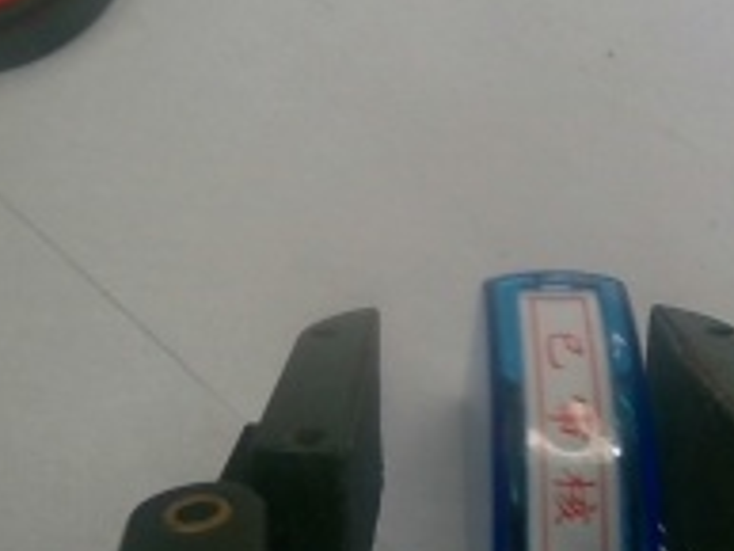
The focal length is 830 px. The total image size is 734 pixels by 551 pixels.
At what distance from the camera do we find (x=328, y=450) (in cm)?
7.3

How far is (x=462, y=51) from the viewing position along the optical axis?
198 millimetres

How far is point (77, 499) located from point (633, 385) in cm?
11.3

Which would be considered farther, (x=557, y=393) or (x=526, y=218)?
(x=526, y=218)

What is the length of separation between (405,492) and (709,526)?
0.256ft

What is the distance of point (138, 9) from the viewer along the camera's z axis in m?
0.21

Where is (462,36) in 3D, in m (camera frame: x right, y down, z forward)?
(0.023, -0.057, 0.201)

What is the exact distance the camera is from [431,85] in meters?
0.19

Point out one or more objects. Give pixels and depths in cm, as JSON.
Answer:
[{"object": "blue stamp", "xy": [564, 461], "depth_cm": 9.5}]

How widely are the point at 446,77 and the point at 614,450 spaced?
4.96 inches

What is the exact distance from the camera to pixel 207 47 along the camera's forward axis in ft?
0.67

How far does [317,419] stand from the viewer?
79 millimetres

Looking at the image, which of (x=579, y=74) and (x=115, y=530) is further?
(x=579, y=74)

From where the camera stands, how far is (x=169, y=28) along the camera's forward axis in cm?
20.9

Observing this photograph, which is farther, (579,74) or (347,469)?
(579,74)

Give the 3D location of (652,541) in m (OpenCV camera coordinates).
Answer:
(0.028, 0.026, 0.078)

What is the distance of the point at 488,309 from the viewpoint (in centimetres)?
11.0

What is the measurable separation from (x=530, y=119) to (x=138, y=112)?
0.294 ft
